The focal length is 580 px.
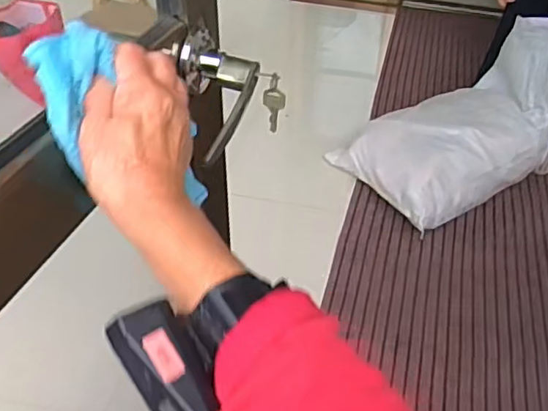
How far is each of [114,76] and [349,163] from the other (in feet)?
5.335

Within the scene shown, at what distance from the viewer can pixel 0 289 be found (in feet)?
1.278

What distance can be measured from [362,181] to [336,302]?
55.5cm

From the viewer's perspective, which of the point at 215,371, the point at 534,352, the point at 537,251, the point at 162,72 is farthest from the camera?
the point at 537,251

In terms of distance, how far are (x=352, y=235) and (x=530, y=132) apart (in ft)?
2.157

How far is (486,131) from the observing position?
179.2 cm

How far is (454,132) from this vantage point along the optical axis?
1802 mm

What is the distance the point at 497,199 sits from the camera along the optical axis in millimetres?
1929

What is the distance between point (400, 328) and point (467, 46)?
1444 millimetres

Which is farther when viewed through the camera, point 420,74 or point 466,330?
point 420,74

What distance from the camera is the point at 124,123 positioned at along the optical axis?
36.9cm

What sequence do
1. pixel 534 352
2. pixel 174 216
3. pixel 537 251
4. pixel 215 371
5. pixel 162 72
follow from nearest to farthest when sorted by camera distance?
pixel 215 371 < pixel 174 216 < pixel 162 72 < pixel 534 352 < pixel 537 251

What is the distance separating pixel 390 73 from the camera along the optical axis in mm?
2653

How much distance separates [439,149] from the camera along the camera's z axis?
5.523ft

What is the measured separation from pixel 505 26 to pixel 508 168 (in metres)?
0.529

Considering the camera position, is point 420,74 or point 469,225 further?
point 420,74

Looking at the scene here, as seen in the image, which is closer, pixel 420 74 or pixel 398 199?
pixel 398 199

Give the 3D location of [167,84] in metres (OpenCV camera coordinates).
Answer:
(-0.074, -0.084, 0.411)

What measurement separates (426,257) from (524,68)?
0.731m

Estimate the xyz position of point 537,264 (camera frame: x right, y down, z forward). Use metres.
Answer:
(0.814, 0.184, 1.734)

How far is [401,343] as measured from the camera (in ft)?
5.001

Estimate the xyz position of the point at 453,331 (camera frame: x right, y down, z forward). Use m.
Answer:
(0.490, 0.344, 1.551)

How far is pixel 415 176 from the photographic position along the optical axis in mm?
1723
